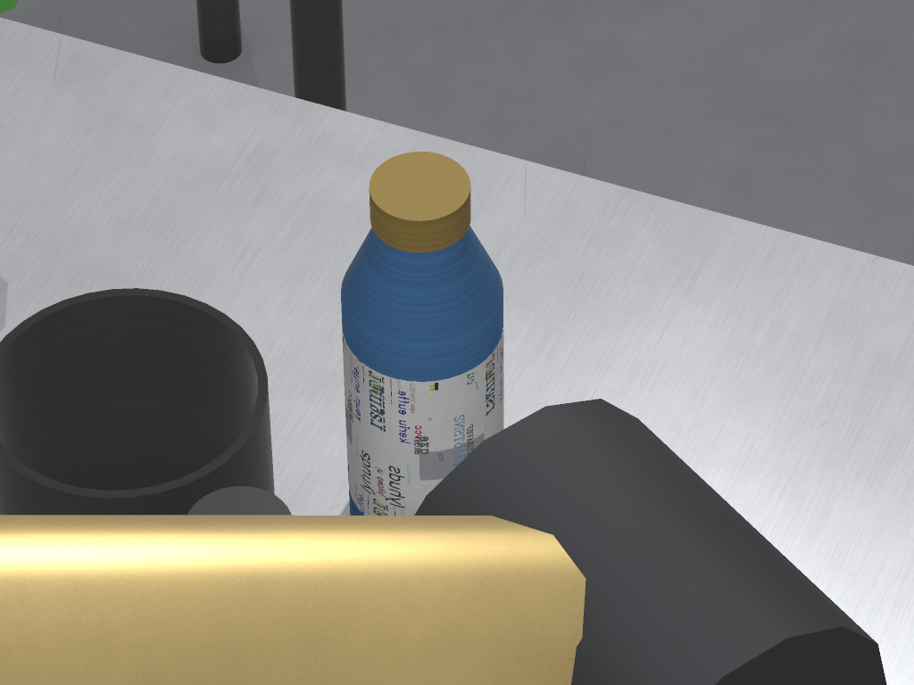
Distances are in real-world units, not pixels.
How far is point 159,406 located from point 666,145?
1.358 metres

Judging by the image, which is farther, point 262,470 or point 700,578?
point 262,470

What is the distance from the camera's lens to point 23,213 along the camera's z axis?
1385 millimetres

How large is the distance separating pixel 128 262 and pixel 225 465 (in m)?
0.213

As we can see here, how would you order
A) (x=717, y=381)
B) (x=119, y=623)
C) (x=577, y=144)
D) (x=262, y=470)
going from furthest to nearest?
1. (x=577, y=144)
2. (x=717, y=381)
3. (x=262, y=470)
4. (x=119, y=623)

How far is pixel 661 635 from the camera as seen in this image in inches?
34.35

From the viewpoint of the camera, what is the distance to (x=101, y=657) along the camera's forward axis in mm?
832

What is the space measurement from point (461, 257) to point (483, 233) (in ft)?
0.604

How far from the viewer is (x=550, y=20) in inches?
105.05

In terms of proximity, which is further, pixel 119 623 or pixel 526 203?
pixel 526 203

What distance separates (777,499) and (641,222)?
0.442ft

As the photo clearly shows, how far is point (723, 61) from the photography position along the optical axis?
8.654 ft

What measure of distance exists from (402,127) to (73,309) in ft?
0.756

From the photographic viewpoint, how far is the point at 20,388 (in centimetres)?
121.9

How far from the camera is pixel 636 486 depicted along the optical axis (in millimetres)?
902

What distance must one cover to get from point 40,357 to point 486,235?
0.693 feet

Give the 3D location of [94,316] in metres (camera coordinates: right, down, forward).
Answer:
(-0.110, -0.008, 1.221)

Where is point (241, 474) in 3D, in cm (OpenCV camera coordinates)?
(-6.3, 3.9, 117.9)

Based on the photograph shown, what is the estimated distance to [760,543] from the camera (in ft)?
2.971

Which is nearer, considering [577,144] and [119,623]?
[119,623]

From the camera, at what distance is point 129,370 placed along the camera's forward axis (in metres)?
1.240

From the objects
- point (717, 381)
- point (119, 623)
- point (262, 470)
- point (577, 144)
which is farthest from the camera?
point (577, 144)

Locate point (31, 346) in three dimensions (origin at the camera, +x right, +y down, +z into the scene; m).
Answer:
(-0.129, 0.001, 1.214)
